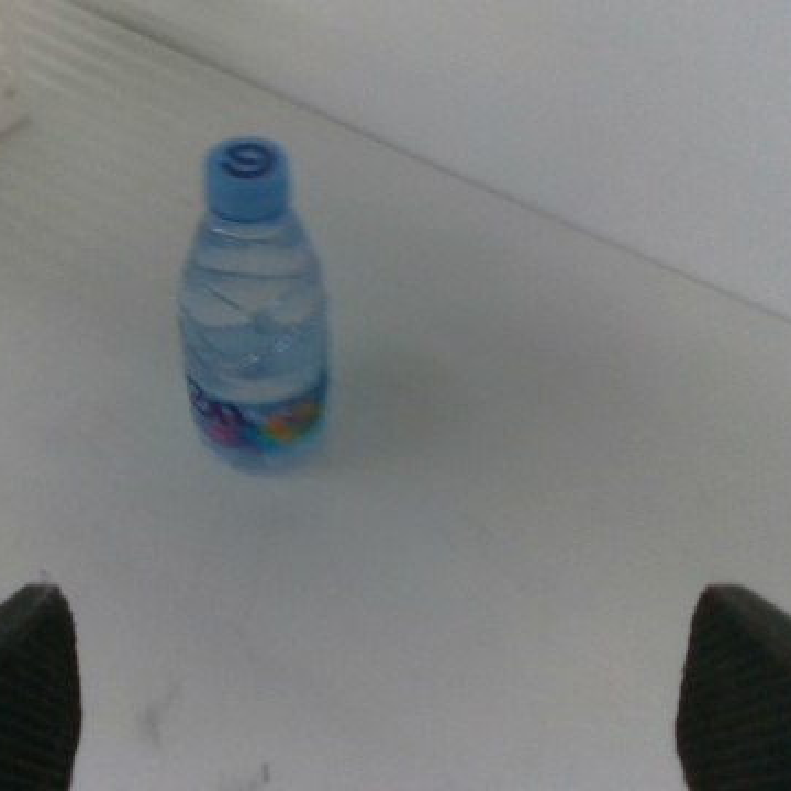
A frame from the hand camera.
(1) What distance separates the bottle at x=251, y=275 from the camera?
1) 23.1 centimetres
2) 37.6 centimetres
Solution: 2
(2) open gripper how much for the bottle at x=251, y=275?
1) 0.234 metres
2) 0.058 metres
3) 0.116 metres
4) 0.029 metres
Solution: 2
